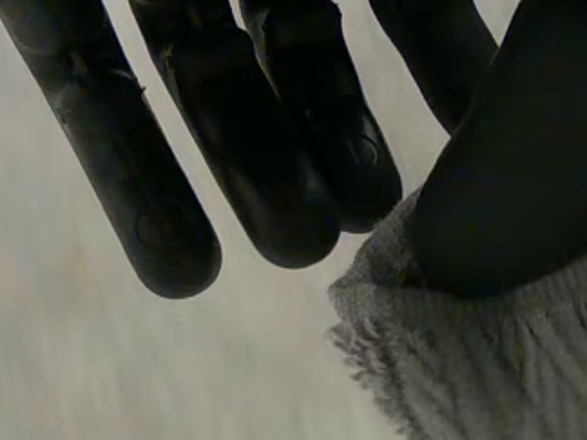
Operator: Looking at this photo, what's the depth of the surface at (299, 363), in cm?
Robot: 59.7 centimeters.
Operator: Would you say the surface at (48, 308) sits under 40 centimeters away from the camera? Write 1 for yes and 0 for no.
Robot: 0
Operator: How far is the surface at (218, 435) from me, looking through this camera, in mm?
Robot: 585 millimeters.
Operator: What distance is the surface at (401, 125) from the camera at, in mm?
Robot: 639 millimeters.
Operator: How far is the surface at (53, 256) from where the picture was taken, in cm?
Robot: 61.2 centimeters.
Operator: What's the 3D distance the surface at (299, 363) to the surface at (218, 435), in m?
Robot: 0.089 meters.
